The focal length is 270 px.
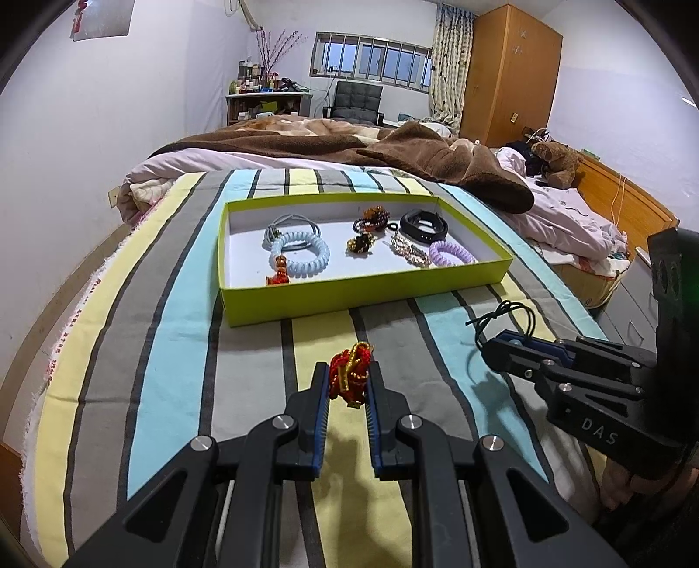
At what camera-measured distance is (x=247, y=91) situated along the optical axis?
5.908 feet

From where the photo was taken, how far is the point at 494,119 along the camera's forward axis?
1.463 m

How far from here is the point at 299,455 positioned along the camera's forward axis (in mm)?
66

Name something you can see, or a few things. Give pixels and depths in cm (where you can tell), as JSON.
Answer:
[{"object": "blue coil bracelet", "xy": [299, 258]}, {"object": "brown blanket", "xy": [393, 149], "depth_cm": 72.0}, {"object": "black band", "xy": [424, 225]}, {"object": "lime green tray", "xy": [363, 295], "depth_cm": 19.8}, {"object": "purple coil", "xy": [452, 250], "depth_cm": 28.6}]

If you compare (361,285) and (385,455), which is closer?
(385,455)

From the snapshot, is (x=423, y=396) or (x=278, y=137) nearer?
(x=423, y=396)

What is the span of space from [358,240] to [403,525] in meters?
0.227

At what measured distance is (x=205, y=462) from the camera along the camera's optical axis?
5.4 cm

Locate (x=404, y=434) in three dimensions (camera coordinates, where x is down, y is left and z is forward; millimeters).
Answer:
(40, -18, 72)

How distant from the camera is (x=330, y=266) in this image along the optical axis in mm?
236

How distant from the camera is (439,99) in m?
1.922

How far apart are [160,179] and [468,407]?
77.2 centimetres

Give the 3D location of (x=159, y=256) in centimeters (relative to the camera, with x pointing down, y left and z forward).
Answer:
(-4.5, 18.7, 22.1)

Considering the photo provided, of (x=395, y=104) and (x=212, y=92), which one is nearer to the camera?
(x=212, y=92)

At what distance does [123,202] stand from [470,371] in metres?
0.854

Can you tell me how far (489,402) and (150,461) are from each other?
21.1 cm

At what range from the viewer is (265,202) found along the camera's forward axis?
0.880ft

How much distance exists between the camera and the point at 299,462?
6.3 centimetres
